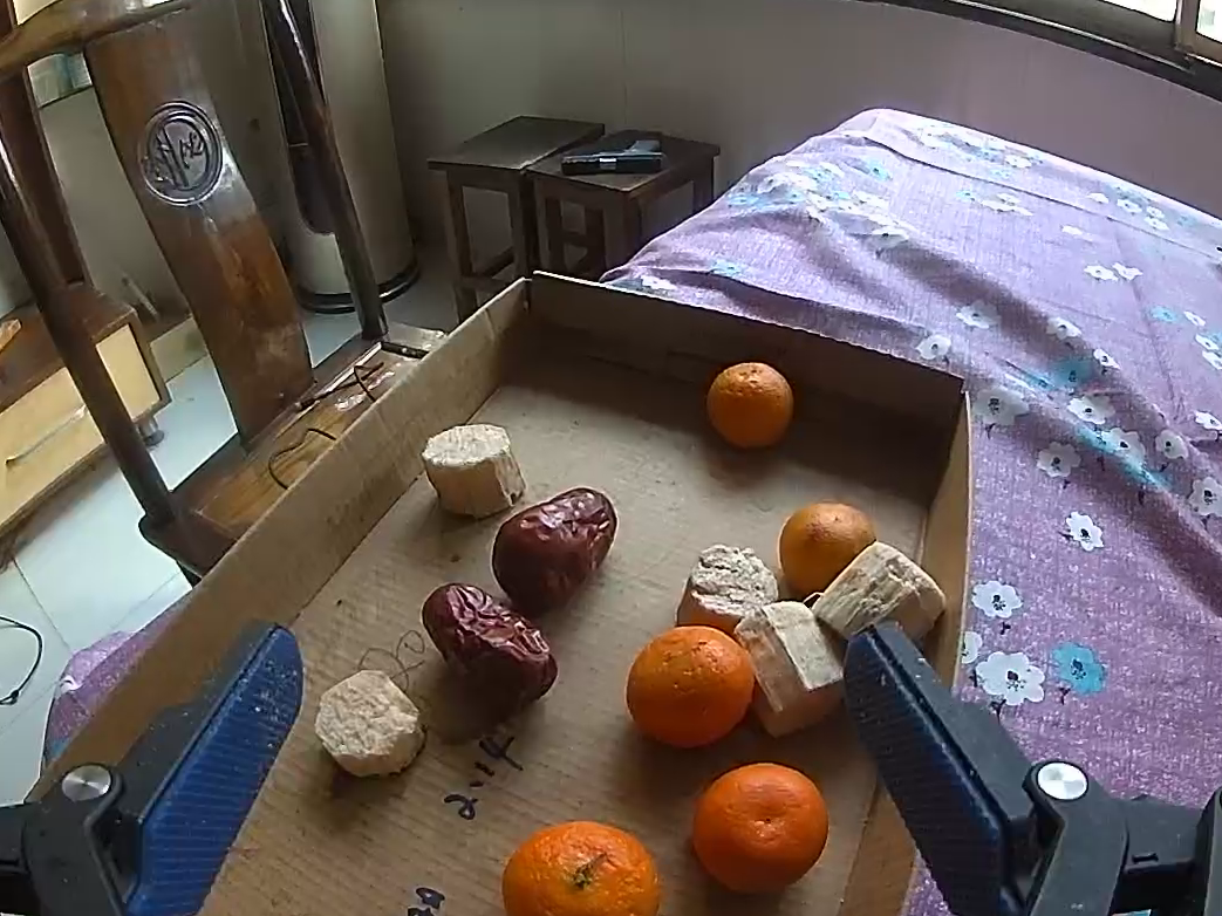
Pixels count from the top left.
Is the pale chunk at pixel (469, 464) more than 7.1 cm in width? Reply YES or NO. NO
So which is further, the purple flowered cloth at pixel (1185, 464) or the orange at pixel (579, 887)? Probably the purple flowered cloth.
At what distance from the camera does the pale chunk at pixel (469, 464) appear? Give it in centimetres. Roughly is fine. It's 25 cm away.
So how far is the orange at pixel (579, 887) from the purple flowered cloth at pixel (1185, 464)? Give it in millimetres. Roughly 340 mm in a straight line.
